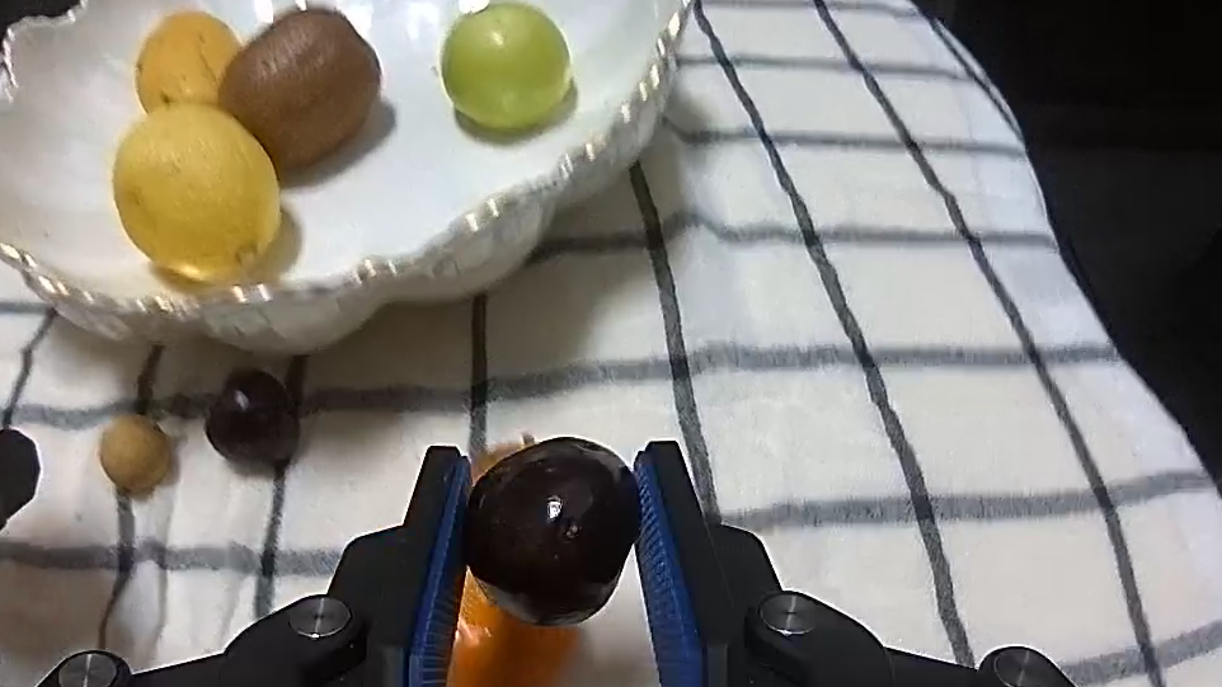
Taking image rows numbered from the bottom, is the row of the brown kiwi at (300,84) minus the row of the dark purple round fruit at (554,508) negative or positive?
positive
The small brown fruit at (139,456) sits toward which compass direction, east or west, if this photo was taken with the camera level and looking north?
west
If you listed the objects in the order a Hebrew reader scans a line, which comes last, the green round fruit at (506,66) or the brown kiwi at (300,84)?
the brown kiwi
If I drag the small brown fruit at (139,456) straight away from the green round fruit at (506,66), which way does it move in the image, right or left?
left
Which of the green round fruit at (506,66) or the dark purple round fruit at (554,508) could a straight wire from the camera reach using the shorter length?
the dark purple round fruit
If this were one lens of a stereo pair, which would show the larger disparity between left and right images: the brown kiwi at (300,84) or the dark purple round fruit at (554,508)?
the dark purple round fruit
